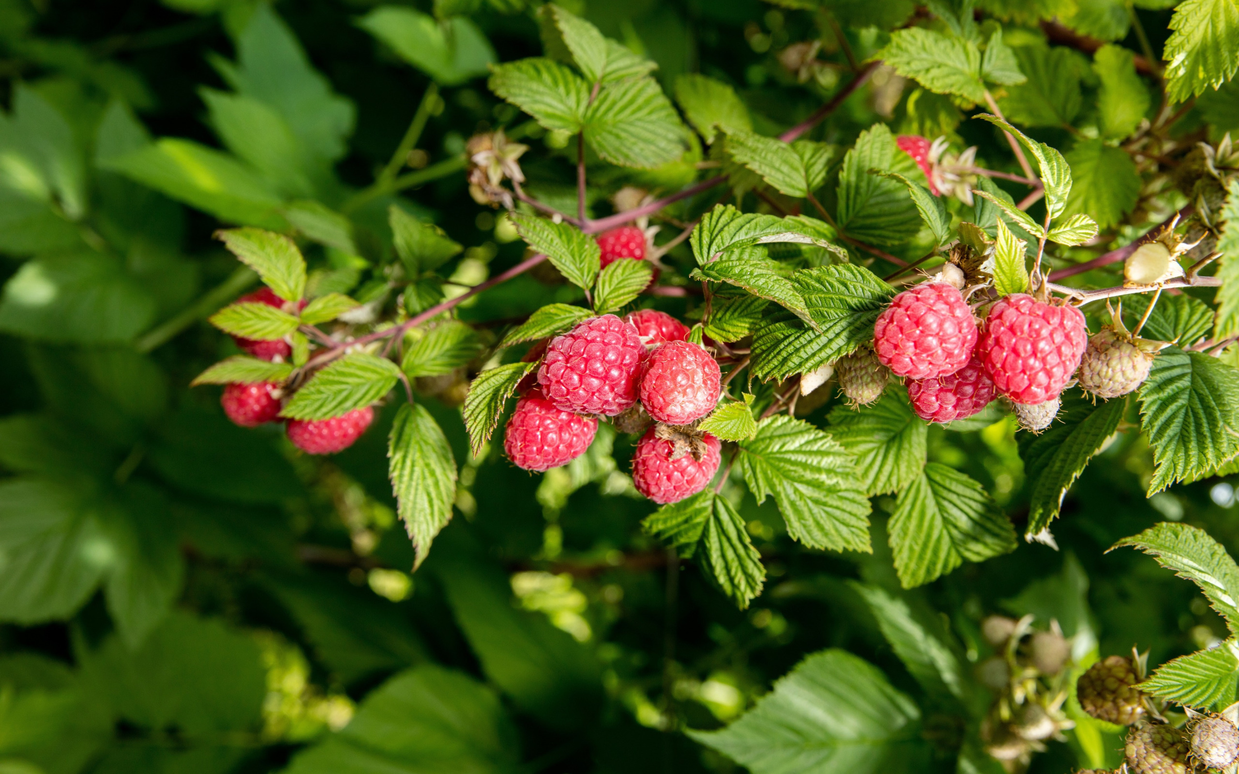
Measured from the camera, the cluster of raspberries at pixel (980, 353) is 16.3 cm away.
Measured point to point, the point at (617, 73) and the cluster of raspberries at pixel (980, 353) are 12.4 cm apart.
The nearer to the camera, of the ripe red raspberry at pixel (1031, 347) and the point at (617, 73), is the ripe red raspberry at pixel (1031, 347).
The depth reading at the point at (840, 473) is 19.5 cm.
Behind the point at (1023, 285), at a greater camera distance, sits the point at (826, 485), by 3.3 cm.
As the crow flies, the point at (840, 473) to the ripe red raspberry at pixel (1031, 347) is 5.5 cm.
